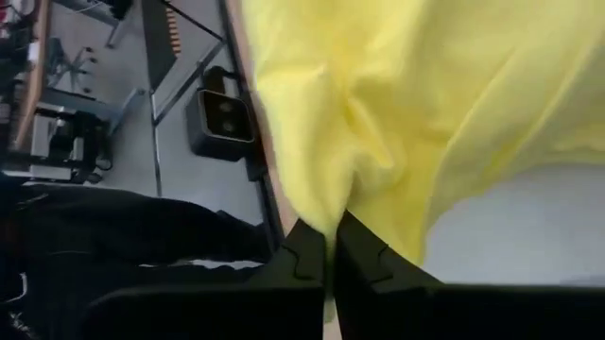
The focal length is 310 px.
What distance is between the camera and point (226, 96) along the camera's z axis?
242mm

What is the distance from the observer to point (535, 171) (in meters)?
0.128

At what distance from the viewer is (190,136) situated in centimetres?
22.2

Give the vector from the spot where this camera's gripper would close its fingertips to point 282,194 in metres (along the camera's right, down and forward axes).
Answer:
(-0.024, -0.001, 0.111)

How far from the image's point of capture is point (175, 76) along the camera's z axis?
220.1 centimetres

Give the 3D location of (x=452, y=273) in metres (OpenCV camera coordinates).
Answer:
(0.071, 0.049, 0.143)

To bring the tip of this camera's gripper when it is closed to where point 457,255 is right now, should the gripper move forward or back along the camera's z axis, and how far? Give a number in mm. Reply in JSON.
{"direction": "forward", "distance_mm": 30}

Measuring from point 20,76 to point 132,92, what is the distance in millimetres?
825

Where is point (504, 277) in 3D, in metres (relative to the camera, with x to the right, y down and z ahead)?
(0.087, 0.046, 0.130)

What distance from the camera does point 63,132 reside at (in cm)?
281.7

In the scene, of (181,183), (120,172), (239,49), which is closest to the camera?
(239,49)

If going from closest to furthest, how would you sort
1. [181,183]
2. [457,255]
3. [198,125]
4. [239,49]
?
[457,255] → [198,125] → [239,49] → [181,183]

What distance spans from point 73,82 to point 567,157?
3.904 m

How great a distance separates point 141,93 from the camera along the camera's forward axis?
2.582 m

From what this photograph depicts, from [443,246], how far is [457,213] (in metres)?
0.017

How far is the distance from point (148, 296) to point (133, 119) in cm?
300.4

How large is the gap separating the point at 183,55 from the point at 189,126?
86.65 inches

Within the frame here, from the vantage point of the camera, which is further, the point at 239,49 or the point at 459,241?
the point at 239,49

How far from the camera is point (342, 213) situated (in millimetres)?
92

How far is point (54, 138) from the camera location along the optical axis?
277.5 cm

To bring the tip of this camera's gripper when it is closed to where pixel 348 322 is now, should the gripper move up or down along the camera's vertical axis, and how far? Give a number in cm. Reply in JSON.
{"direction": "down", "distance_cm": 2.3}

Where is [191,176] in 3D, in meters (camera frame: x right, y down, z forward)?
(-0.674, 0.040, 1.873)

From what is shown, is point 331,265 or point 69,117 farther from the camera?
point 69,117

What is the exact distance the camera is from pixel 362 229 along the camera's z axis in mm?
83

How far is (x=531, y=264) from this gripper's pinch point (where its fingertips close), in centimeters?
8.7

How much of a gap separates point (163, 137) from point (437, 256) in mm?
2340
